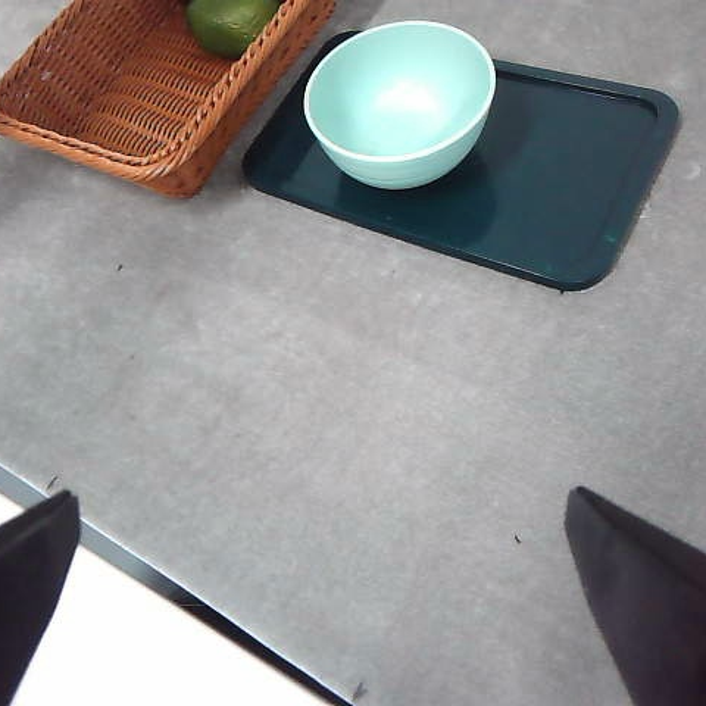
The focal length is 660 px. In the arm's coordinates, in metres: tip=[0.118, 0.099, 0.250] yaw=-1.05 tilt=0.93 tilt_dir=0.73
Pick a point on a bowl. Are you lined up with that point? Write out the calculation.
Bowl: at (399, 103)
Spot straight below the gripper: (450, 655)
Offset right in the picture: about -0.001 m
Offset up in the picture: about 0.349 m
Picture right, in the arm's axes = (cos(yaw), sin(yaw)) = (cos(-1.05), sin(-1.05)) = (0.498, -0.867)
Picture up, in the arm's axes = (-sin(yaw), cos(yaw)) = (0.867, 0.498)
Move = offset right * picture right + offset up * picture up = -0.001 * (0.498, -0.867) + 0.349 * (0.867, 0.498) = (0.302, 0.175) m
New position = tip + move = (0.118, 0.099) + (0.302, 0.175) = (0.420, 0.274) m
Length of the move = sqrt(0.302^2 + 0.175^2) = 0.349 m
Lined up (within 0.02 m)? 0.349 >= 0.02, so no
